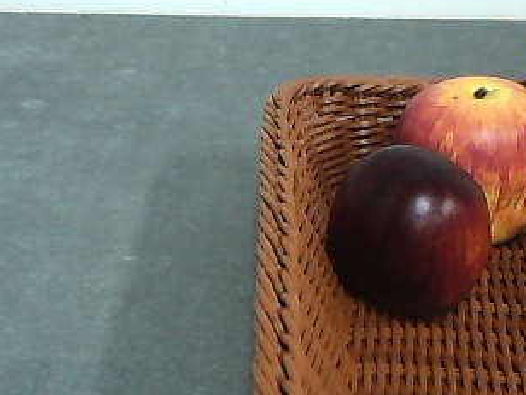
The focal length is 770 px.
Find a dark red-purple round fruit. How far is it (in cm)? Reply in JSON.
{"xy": [409, 231], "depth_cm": 29.0}
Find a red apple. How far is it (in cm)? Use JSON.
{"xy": [487, 123], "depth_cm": 32.6}
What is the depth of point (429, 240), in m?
0.289
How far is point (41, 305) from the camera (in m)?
0.337
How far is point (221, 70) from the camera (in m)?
0.587
